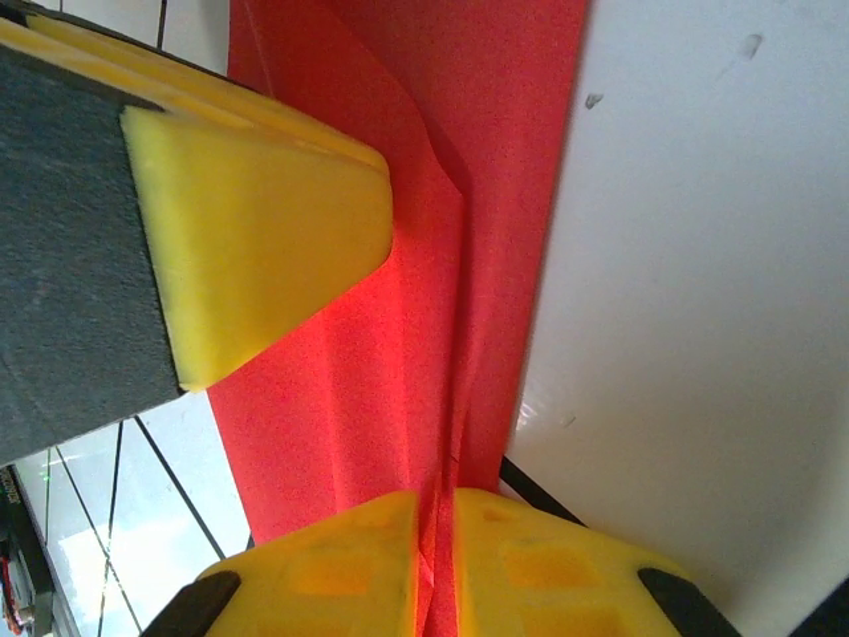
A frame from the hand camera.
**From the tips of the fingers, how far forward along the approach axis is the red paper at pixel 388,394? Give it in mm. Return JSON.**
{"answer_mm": 18}

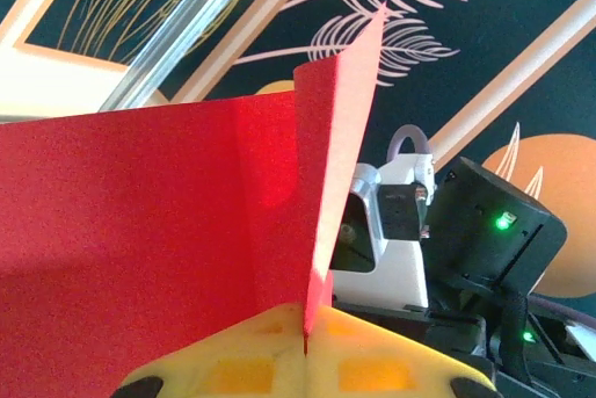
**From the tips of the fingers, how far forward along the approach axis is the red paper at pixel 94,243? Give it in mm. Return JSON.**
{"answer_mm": 63}

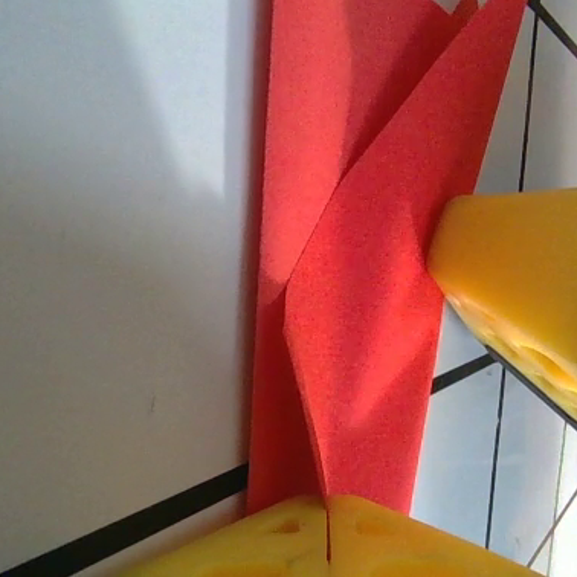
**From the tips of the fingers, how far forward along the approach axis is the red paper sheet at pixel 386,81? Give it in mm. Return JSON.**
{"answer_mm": 43}

